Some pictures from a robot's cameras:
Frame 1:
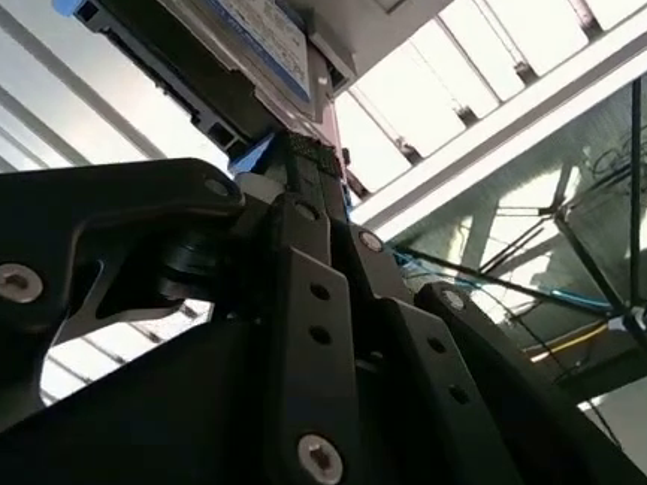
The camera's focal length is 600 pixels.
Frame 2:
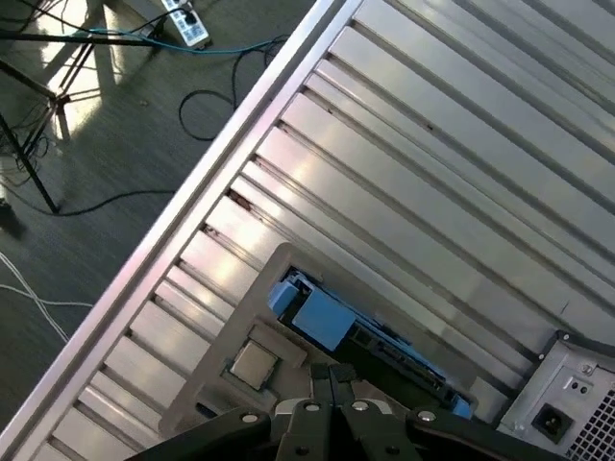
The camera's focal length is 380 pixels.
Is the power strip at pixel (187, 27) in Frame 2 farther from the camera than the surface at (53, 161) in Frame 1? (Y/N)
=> Y
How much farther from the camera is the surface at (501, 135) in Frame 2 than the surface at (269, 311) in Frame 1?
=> 27.4 cm
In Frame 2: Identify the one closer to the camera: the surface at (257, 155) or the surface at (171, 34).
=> the surface at (257, 155)
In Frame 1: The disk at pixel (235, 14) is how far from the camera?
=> 21.0 cm
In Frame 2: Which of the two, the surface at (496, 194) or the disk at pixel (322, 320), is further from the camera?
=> the surface at (496, 194)
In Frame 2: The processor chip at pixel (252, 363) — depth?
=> 33.3 cm
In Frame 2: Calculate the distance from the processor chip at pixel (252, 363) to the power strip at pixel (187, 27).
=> 119.3 cm
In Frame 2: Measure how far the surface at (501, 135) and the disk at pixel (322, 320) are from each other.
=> 28.1 cm
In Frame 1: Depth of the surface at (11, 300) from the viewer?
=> 6.8 cm
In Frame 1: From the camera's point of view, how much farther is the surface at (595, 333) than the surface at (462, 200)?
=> 25.5 cm
